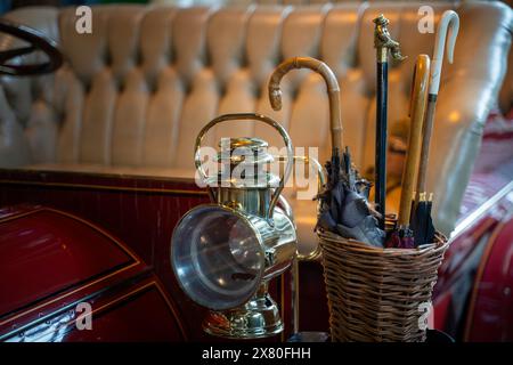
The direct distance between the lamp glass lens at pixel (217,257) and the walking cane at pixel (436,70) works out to 0.44 meters.
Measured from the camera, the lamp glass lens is 1.45 meters away.
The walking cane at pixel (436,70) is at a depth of 1.36 meters.
